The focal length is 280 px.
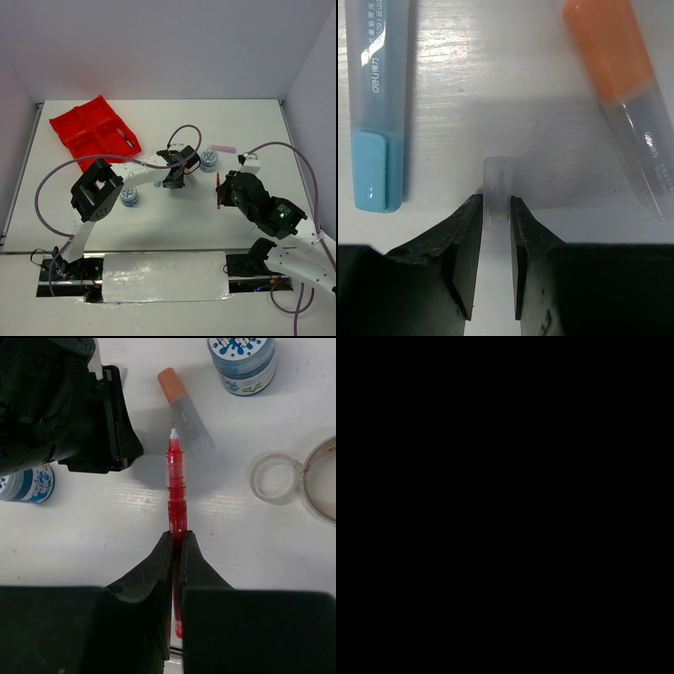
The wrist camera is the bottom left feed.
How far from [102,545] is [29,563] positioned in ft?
0.427

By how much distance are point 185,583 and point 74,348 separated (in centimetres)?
13.4

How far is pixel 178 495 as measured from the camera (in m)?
0.134

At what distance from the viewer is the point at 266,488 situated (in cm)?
29.5

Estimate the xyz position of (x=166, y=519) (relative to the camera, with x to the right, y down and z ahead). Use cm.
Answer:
(-0.2, 1.7, 34.1)

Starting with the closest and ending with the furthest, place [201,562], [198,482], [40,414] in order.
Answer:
[201,562] → [40,414] → [198,482]

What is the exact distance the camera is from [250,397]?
1.016 feet

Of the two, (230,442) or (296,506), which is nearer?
(296,506)

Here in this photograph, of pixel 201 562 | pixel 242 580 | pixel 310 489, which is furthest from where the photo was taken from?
pixel 242 580

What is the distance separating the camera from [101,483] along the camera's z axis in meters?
0.382

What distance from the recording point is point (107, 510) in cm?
37.4

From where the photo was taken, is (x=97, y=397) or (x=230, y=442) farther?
(x=230, y=442)

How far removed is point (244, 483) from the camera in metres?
0.306

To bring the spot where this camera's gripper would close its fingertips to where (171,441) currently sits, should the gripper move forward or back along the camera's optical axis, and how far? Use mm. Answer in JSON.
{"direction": "back", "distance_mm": 20}

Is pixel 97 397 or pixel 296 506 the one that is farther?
pixel 296 506

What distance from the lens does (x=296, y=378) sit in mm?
291

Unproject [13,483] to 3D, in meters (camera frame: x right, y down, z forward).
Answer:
(-0.193, -0.028, 0.356)

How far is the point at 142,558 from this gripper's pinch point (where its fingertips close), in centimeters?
21.0

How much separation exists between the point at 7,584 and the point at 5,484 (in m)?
0.173

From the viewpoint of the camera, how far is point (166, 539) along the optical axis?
0.130 meters

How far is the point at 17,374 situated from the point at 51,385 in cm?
1.6

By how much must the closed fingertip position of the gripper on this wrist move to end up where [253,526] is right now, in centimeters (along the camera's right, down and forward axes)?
(8.9, 0.4, 15.0)

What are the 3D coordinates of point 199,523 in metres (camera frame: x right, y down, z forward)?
(0.037, 0.021, 0.324)

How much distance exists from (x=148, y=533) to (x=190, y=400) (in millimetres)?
173

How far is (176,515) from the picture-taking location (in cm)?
13.7

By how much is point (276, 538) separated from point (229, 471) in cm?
9.1

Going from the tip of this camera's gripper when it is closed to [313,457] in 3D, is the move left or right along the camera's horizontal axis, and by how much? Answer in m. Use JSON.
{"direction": "right", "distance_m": 0.130}
